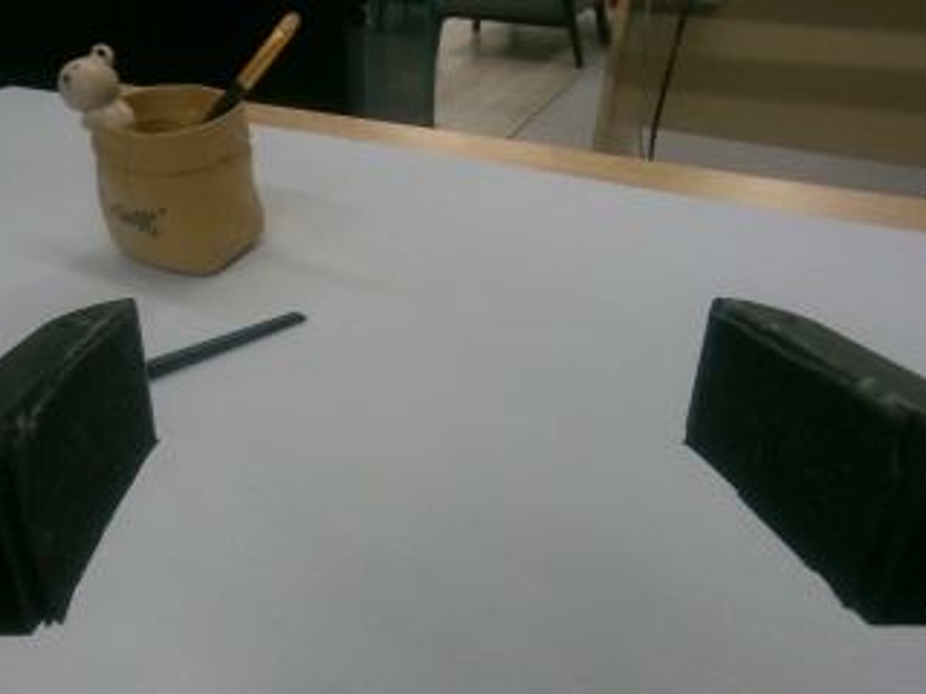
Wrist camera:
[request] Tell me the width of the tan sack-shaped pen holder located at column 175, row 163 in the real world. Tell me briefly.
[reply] Looks like 8 cm.
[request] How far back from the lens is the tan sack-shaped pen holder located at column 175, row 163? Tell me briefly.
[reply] Estimated at 29 cm.
